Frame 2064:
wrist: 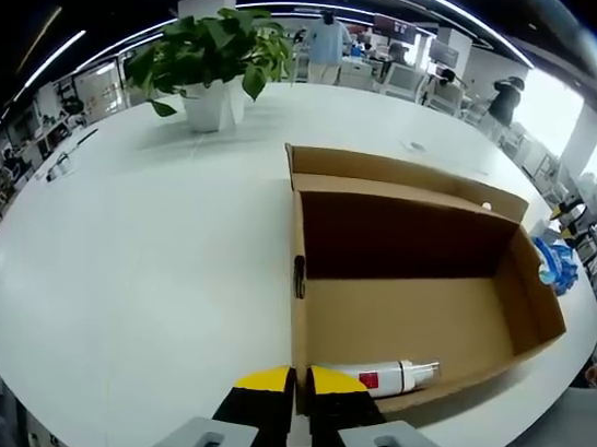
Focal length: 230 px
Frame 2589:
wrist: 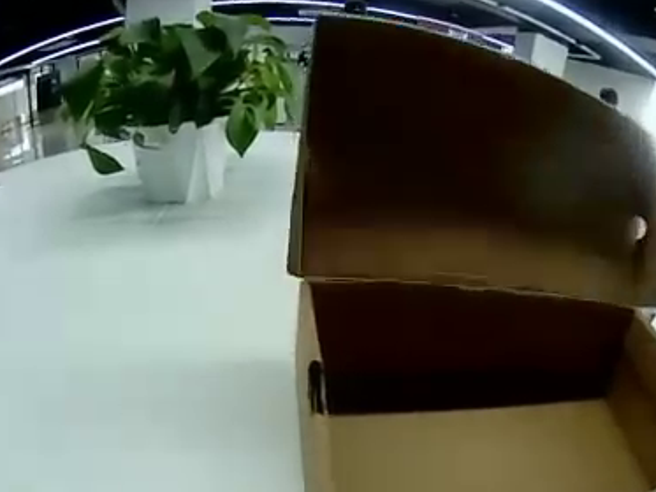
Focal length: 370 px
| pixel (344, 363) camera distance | 23.3 cm. |
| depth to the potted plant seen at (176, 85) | 40.0 cm. |
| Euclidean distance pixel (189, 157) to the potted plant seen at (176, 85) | 12.1 cm. |
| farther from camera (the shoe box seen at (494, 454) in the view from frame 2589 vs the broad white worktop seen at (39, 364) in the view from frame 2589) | The broad white worktop. |
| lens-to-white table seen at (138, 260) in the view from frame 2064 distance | 23.2 cm. |
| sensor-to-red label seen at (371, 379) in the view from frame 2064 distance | 13.4 cm. |
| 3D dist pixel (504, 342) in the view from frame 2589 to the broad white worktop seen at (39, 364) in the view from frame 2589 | 37.8 cm. |
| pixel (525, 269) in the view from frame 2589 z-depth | 22.7 cm. |
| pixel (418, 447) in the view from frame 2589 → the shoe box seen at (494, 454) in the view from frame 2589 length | 5.6 cm. |
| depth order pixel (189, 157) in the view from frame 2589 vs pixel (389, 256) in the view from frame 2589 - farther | Pixel (189, 157) in the view from frame 2589. |
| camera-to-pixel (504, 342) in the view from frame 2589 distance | 23.8 cm. |
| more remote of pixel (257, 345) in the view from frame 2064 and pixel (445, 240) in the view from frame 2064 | Pixel (445, 240) in the view from frame 2064. |
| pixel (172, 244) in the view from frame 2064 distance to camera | 25.2 cm. |
